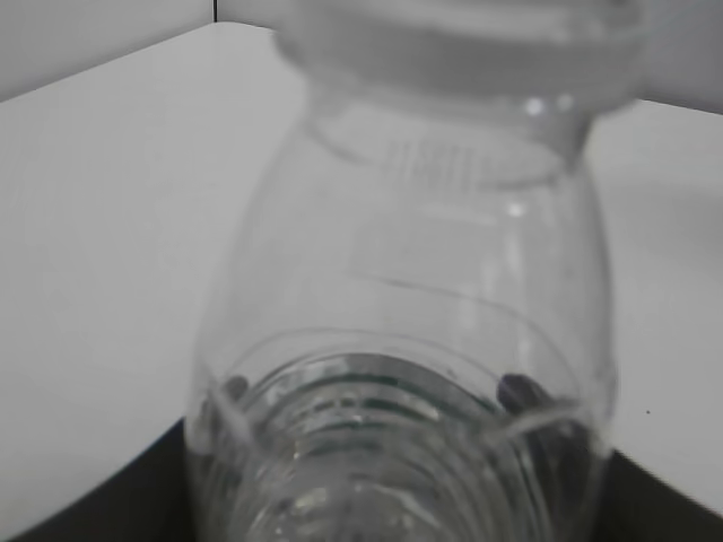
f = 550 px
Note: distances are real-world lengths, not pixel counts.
Operator: how far apart point column 484, row 67 and point column 619, row 483
Robot: 413 mm
Operator: Determine whether point column 181, row 124 or point column 484, row 67 is closer to the camera.
Robot: Point column 181, row 124
Operator: Along the optical axis, what's the offset from point column 16, row 290 to point column 145, row 137?
Robot: 123 mm
Operator: I'd like the distance from the camera to point column 682, row 343.
Robot: 243 mm
